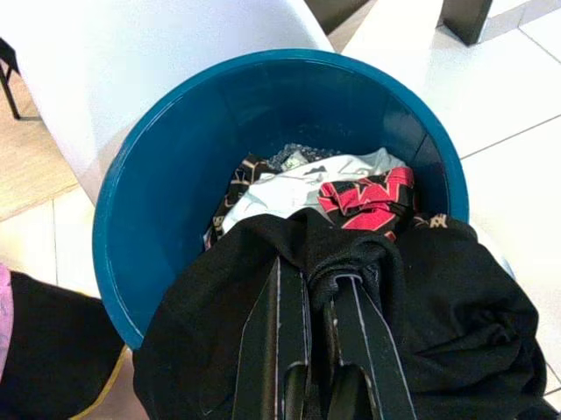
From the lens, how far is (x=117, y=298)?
0.28m

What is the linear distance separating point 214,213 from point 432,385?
0.33 metres

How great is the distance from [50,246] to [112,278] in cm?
109.8

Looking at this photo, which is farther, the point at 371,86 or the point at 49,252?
the point at 49,252

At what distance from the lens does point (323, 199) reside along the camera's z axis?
1.229ft

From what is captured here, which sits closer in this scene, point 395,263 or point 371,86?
point 395,263

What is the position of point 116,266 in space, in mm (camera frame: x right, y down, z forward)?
(-139, 49, 296)

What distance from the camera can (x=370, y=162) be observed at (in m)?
0.39

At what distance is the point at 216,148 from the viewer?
406 millimetres

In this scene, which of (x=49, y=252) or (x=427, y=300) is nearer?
(x=427, y=300)

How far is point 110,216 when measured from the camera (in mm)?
309

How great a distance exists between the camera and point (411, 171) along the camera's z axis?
1.149 ft

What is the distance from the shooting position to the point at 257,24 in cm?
38.5

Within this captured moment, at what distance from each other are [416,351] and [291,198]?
23.8 cm

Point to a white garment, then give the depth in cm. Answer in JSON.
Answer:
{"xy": [298, 188], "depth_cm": 40.2}

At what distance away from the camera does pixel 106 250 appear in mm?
295

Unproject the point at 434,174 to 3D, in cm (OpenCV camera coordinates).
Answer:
(13.1, -2.9, 30.8)

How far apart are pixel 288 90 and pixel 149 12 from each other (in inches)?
6.20
